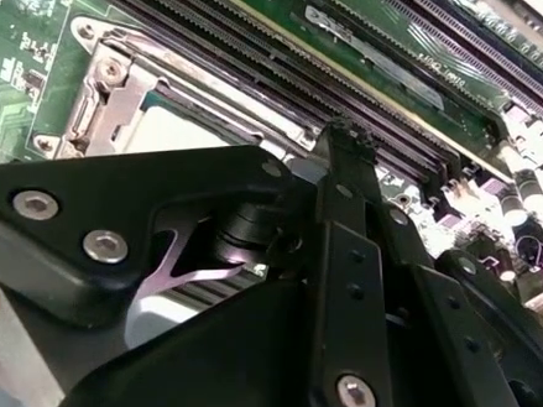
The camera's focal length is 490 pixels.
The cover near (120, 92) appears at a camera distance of 16 cm.
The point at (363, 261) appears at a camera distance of 9 cm.
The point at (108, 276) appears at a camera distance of 7 cm.
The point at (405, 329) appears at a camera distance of 9 cm.
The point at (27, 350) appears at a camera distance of 7 cm.
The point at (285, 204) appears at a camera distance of 11 cm.
